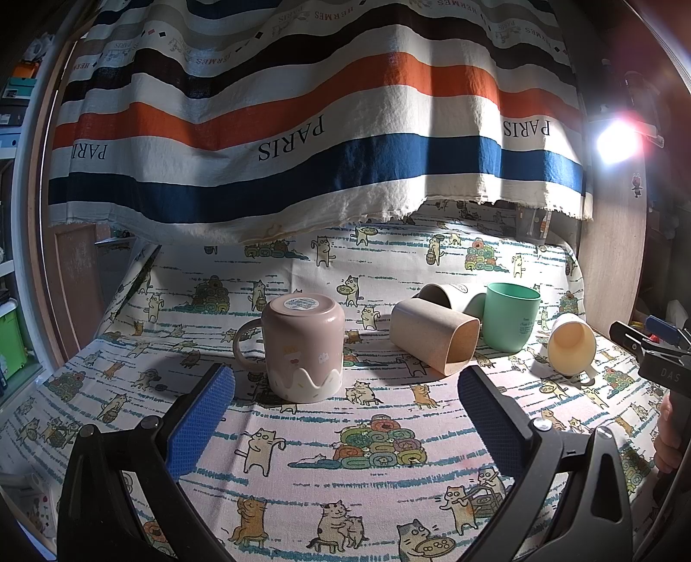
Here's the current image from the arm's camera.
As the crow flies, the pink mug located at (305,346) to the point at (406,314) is 153 millimetres.
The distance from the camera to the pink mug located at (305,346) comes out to 226 millimetres.
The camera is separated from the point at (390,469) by 168 millimetres.
